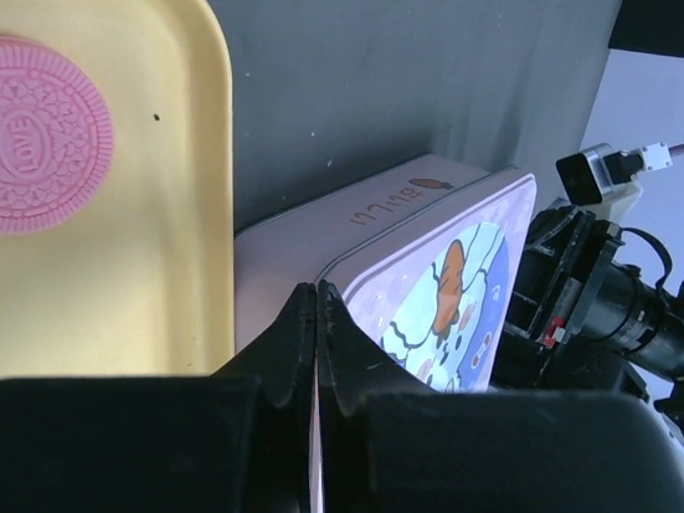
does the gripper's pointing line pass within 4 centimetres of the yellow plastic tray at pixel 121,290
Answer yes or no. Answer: no
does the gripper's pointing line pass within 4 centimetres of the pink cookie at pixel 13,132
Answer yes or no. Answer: no
